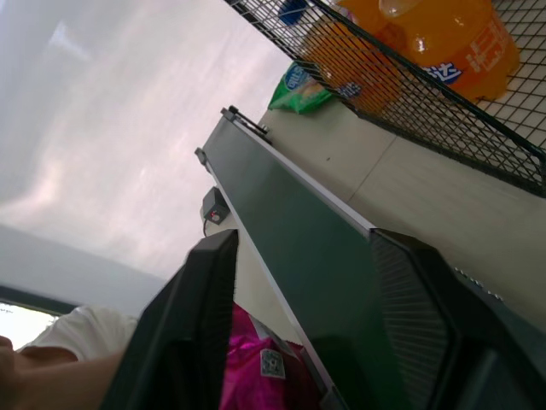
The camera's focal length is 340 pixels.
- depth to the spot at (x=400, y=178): 32.2 cm.
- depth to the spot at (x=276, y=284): 27.4 cm.
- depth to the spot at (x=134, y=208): 95.2 cm.
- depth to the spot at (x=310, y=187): 30.8 cm.
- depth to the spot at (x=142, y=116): 84.9 cm.
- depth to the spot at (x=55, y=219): 90.6 cm.
